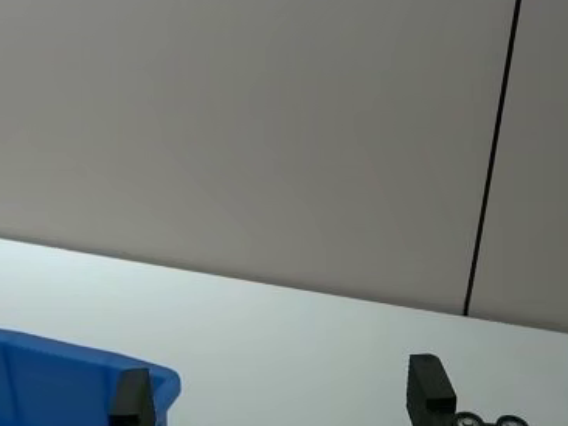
| the spot at column 179, row 167 camera depth | 61 cm |
| the spot at column 25, row 322 z-depth | 54 cm |
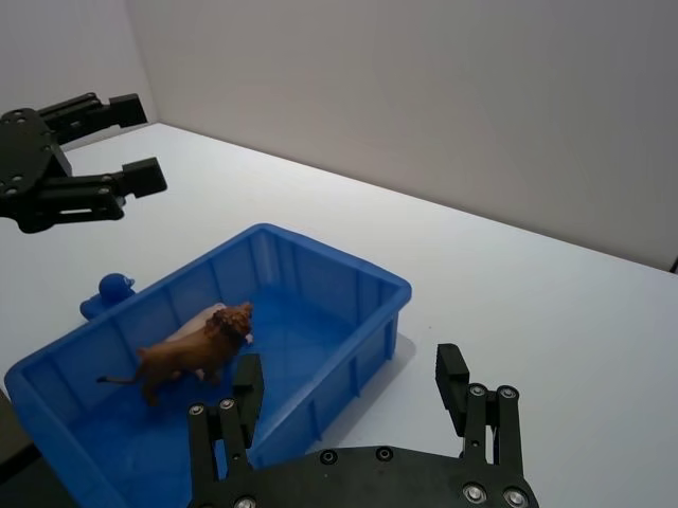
| the spot at column 152, row 88 camera depth | 90 cm |
| the spot at column 131, row 481 z-depth | 28 cm |
